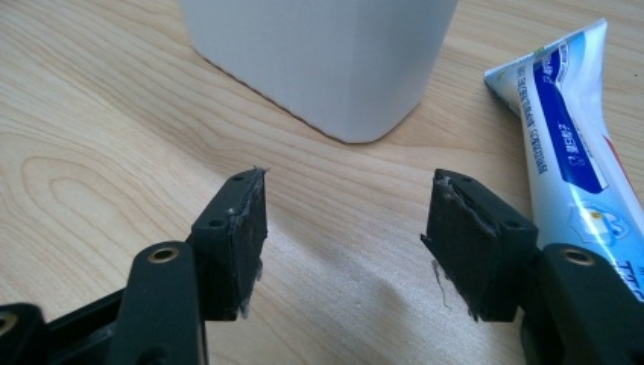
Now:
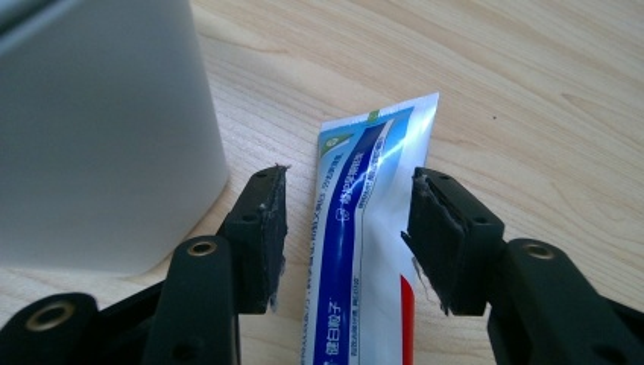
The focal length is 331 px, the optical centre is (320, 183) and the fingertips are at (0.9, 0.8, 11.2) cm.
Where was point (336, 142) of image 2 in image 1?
[512, 73]
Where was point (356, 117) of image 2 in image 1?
[520, 60]
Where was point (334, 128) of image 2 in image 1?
[502, 68]
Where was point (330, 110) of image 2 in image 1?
[488, 65]
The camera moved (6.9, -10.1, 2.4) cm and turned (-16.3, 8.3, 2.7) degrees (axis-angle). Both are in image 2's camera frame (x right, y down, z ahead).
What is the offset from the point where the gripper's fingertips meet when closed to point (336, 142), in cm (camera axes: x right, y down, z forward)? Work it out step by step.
Match in image 1: (512, 73)
Lens distortion: small
Without the rotation = (512, 73) rotated by (16.3, -8.3, -2.7) degrees = (467, -41)
Parallax in y = -41 − 142 = -183 px
Pixels from centre = -41 − 183 = -224 px
Depth = (focal length × move down − pixels from centre × move ahead) / parallax = (331 × (-10.1) − (-224) × 2.4) / (-183) = (-3343.1 − (-537.6)) / (-183) = -2805.5 / (-183) = 15.3 cm
Right of the camera = (x − centre x) × depth / focal length = (336 − 320) × 15.3 / 331 = 0.7 cm
Down from the camera = (y − centre y) × depth / focal length = (142 − 183) × 15.3 / 331 = -1.9 cm
Offset = (right, down, depth) − fingertips = (0.7, -1.9, 15.3) − (0.9, 0.8, 11.2) = (-0.2, -2.7, 4.1) cm
Would the fingertips close on that exact spot? no
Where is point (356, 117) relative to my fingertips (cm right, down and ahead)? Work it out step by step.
Match in image 1: (520, 60)
Lens distortion: small
Without the rotation = (520, 60) rotated by (16.3, -8.3, -2.7) degrees = (477, -57)
Parallax in y = -57 − 117 = -174 px
Pixels from centre = -57 − 183 = -240 px
Depth = (focal length × move down − pixels from centre × move ahead) / parallax = (331 × (-10.1) − (-240) × 2.4) / (-174) = (-3343.1 − (-576)) / (-174) = -2767.1 / (-174) = 15.9 cm
Right of the camera = (x − centre x) × depth / focal length = (356 − 320) × 15.9 / 331 = 1.7 cm
Down from the camera = (y − centre y) × depth / focal length = (117 − 183) × 15.9 / 331 = -3.2 cm
Offset = (right, down, depth) − fingertips = (1.7, -3.2, 15.9) − (0.9, 0.8, 11.2) = (0.8, -4.0, 4.7) cm
Would the fingertips close on that exact spot? no
